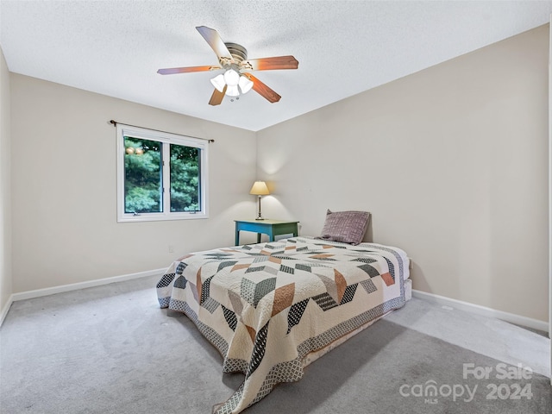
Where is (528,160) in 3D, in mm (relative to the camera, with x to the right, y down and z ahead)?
(2036, -372, 2018)

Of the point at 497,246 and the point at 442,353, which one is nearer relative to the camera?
the point at 442,353

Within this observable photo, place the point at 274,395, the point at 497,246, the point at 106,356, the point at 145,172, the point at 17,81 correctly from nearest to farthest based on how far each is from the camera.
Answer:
the point at 274,395 → the point at 106,356 → the point at 497,246 → the point at 17,81 → the point at 145,172

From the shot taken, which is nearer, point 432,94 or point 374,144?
point 432,94

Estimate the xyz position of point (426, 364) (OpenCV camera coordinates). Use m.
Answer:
(0.93, 0.98, 1.55)

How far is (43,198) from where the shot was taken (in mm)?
2781

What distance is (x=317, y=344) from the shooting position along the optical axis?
61.9 inches

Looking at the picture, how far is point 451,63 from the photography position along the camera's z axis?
2.42 metres

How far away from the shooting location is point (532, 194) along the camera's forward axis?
2.00 m

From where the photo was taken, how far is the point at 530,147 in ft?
6.59

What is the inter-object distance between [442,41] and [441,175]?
1175 millimetres

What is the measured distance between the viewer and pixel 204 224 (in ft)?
13.5

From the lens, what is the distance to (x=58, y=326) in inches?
81.3

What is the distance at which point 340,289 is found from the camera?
1.74 metres

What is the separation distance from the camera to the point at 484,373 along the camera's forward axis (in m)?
1.47

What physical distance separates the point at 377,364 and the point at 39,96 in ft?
13.4

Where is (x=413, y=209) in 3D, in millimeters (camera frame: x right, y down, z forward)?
(1479, 23, 2688)

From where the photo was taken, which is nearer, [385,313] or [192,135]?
[385,313]

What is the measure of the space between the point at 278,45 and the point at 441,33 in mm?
1331

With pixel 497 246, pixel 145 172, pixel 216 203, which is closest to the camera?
pixel 497 246

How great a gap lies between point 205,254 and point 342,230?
5.30ft

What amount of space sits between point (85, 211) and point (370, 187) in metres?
3.48

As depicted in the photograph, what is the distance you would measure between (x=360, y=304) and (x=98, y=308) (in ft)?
7.95
